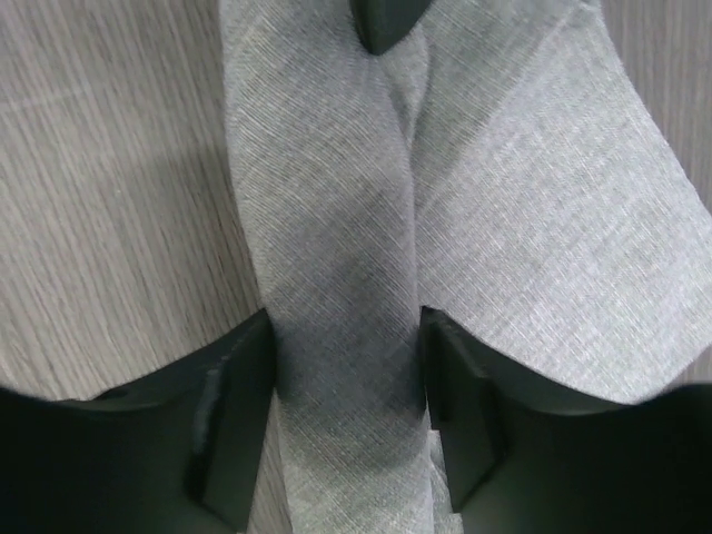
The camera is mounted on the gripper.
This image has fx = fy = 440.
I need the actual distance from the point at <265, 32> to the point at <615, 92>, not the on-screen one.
I get 13.2 cm.
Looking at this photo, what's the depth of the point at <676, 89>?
That's 17.0 cm.
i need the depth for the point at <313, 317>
It's 12.3 cm away.
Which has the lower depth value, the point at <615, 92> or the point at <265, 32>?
The point at <265, 32> is nearer.
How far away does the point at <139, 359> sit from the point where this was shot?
About 14.2 cm from the camera.
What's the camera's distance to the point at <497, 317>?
The point at <497, 317> sits about 17.7 cm away.
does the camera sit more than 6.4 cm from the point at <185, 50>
yes
